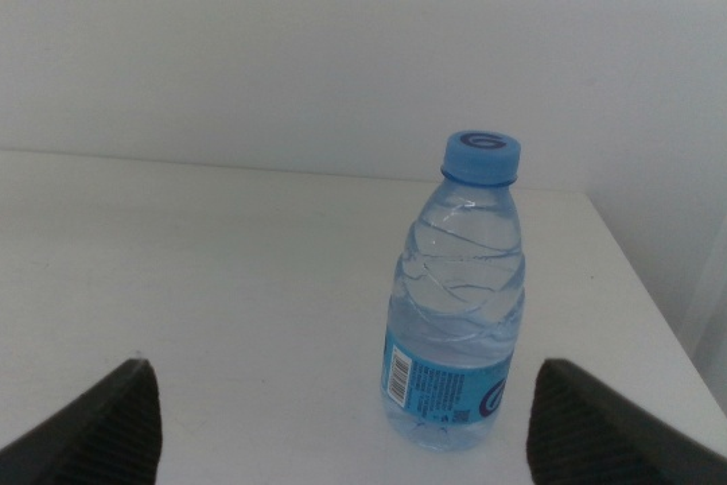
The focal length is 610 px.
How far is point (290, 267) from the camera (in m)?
0.469
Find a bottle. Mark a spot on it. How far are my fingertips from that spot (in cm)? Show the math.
Where the fingertips would meet: at (347, 404), depth ≈ 11.9 cm
Bottle: at (455, 303), depth ≈ 26.8 cm
Ahead = object depth - fingertip depth = 26.8 - 11.9 = 14.9 cm
Right of the fingertips ≈ 5.6 cm
Down from the fingertips ≈ -0.4 cm
Total distance = √(ahead² + right² + down²) = √(14.9² + 5.6² + (-0.4)²) = 15.9 cm
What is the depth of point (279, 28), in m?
0.567
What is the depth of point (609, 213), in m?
0.623
